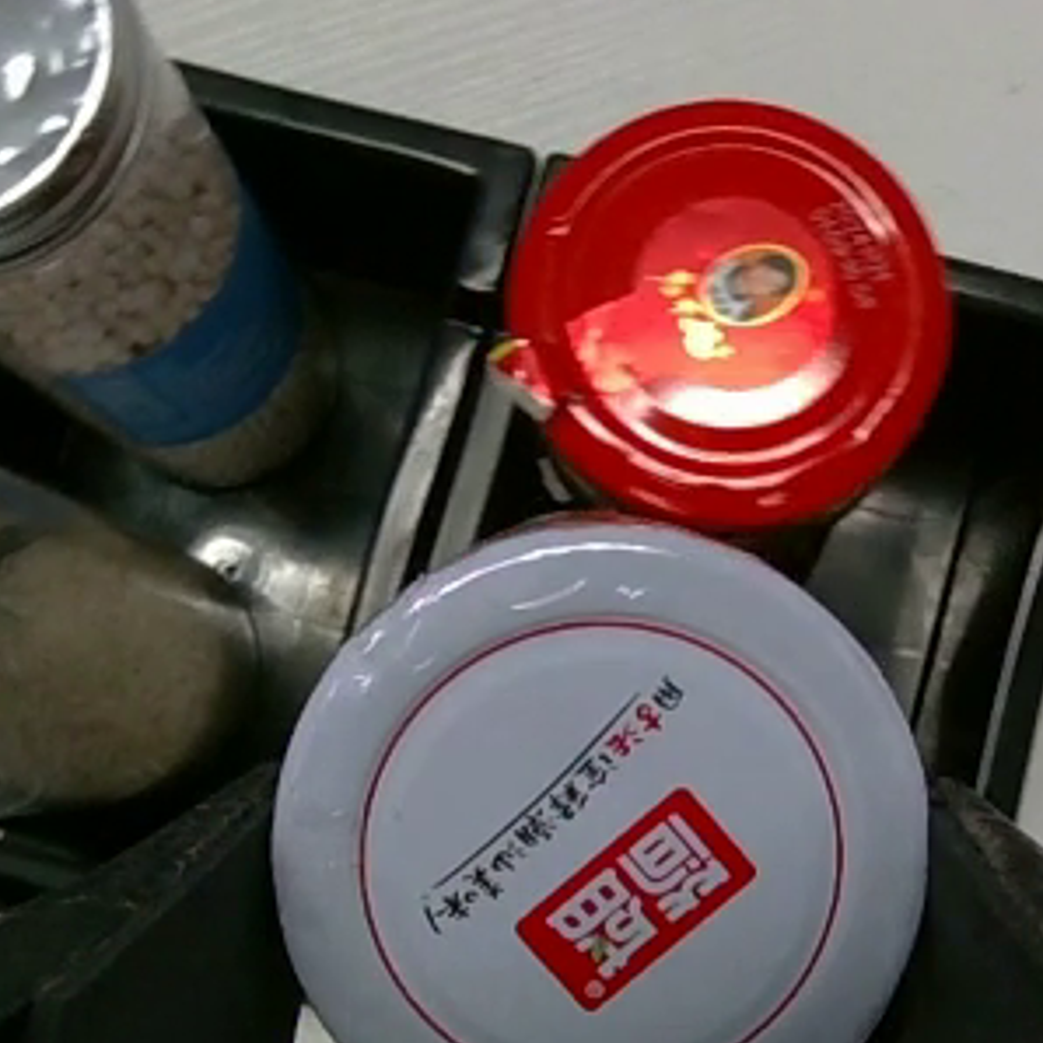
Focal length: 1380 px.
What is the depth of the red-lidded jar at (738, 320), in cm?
20.4
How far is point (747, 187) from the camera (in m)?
0.202
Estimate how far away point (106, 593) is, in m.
0.250
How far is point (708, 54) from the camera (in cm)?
35.4
